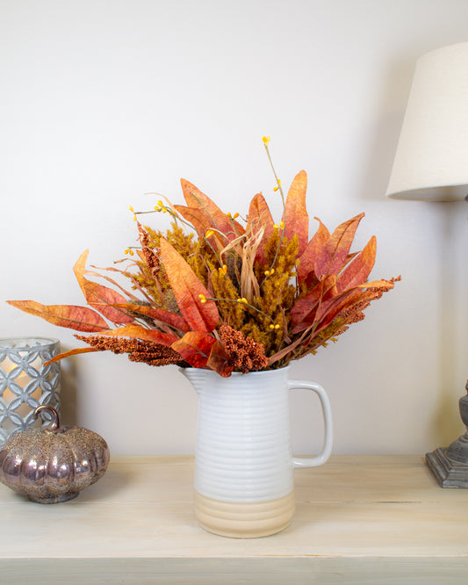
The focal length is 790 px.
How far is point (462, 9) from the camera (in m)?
1.270
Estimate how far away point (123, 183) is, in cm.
130.2
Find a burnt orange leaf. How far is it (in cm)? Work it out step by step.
Pixel: (65, 315)
Endpoints: (6, 301), (108, 326)
Span in pixels = sqrt((108 - 6)**2 + (326 - 301)**2) = 105 px
Real span ~ 13.2 cm
Distance = focal length * real span / span in pixels = 790 * 13.2 / 105 = 99.3 cm
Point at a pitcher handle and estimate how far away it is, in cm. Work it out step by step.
Pixel: (327, 421)
Endpoints: (314, 382), (318, 465)
Span in pixels = sqrt((318 - 314)**2 + (465 - 382)**2) = 83 px
Real span ~ 11.5 cm
Distance = focal length * real span / span in pixels = 790 * 11.5 / 83 = 109.5 cm
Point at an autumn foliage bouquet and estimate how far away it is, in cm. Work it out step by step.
Pixel: (226, 287)
Endpoints: (10, 303), (395, 279)
Span in pixels = sqrt((395 - 10)**2 + (303 - 279)**2) = 386 px
Real span ~ 48.9 cm
Distance = focal length * real span / span in pixels = 790 * 48.9 / 386 = 100.1 cm
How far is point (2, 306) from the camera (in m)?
1.323
